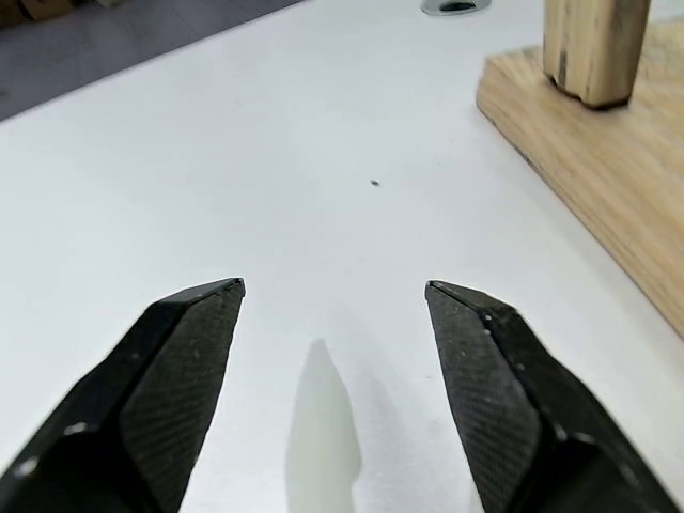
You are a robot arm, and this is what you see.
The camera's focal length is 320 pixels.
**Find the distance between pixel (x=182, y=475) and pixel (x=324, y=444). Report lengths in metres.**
0.059 m

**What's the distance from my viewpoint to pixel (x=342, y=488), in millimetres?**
107 mm

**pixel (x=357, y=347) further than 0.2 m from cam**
No

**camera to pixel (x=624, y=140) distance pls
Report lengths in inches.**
5.6 in

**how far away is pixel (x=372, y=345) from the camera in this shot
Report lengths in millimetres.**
134 mm

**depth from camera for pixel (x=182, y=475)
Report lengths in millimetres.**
66 mm

